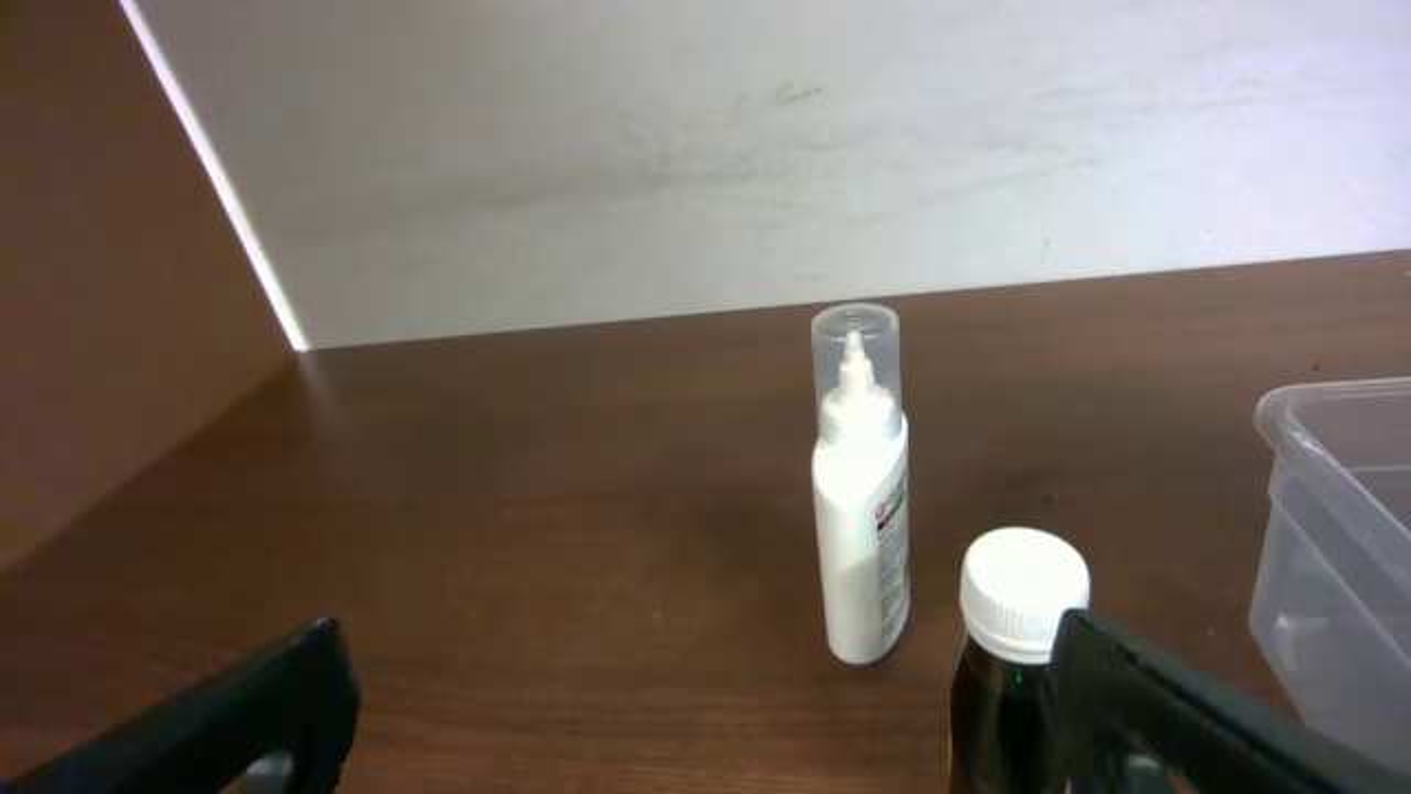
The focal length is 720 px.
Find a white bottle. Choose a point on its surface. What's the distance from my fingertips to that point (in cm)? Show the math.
Where the fingertips would meet: at (699, 651), depth ≈ 9.5 cm
White bottle: at (860, 519), depth ≈ 25.1 cm
Ahead = object depth − fingertip depth = 25.1 − 9.5 = 15.6 cm
Right of the fingertips ≈ 5.5 cm
Down from the fingertips ≈ 0.9 cm
Total distance = √(ahead² + right² + down²) = √(15.6² + 5.5² + 0.9²) = 16.6 cm
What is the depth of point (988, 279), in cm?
60.6
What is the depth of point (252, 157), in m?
0.651
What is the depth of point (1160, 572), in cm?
31.0
